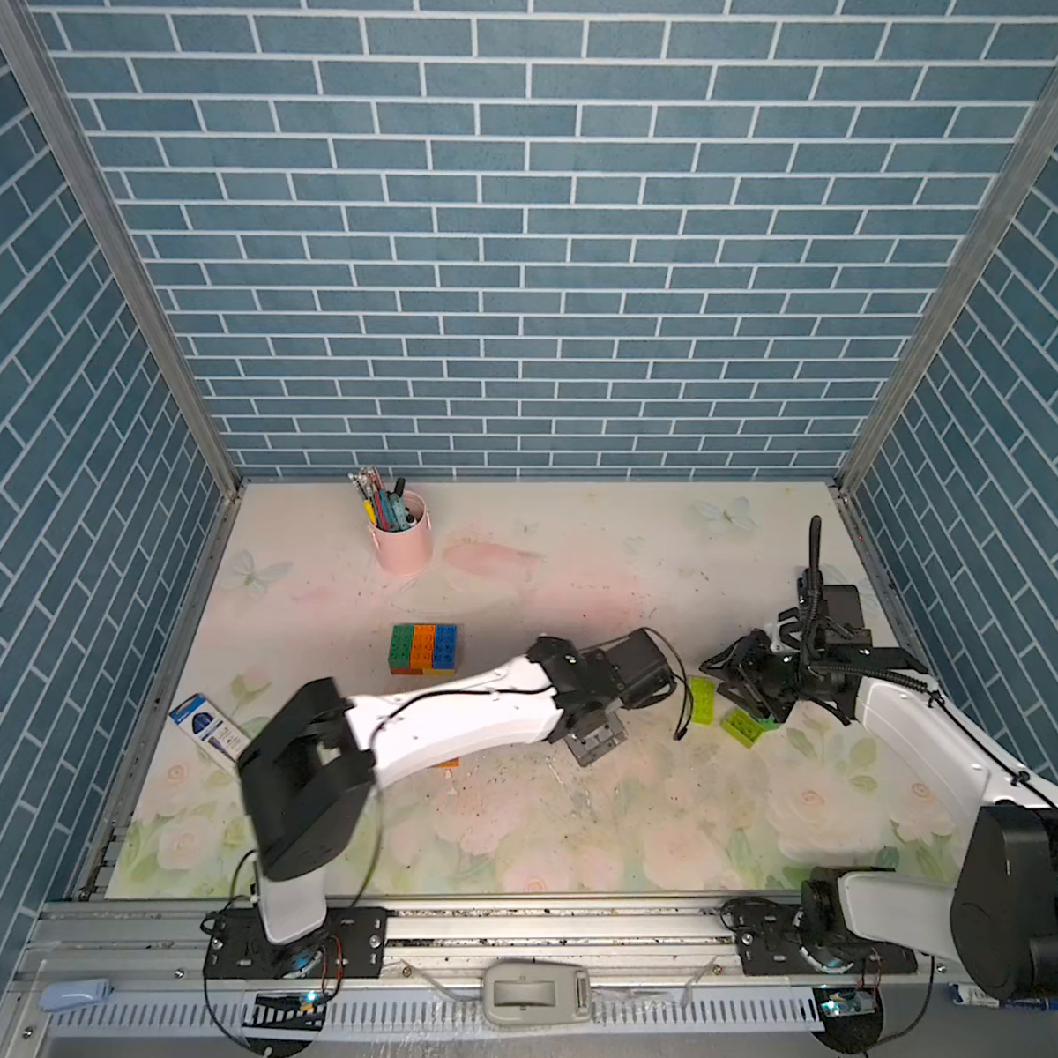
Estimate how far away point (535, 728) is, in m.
0.55
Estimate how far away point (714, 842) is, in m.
0.83
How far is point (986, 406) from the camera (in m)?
0.92
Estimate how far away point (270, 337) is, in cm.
103.8
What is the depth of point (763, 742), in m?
0.91
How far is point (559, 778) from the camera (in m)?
0.88
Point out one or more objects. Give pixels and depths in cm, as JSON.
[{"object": "pink pen cup", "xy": [400, 526], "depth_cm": 104.1}]
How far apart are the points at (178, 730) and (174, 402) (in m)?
0.54
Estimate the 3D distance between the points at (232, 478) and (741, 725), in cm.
99.7
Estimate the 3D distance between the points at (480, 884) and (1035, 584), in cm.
79.9
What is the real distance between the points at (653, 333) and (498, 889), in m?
0.83
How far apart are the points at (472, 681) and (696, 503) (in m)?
0.80
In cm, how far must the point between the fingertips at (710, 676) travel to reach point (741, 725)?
9.7
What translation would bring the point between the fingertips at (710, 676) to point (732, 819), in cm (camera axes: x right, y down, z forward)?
2.0, 18.1, -2.9
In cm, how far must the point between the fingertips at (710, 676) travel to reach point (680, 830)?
20.2
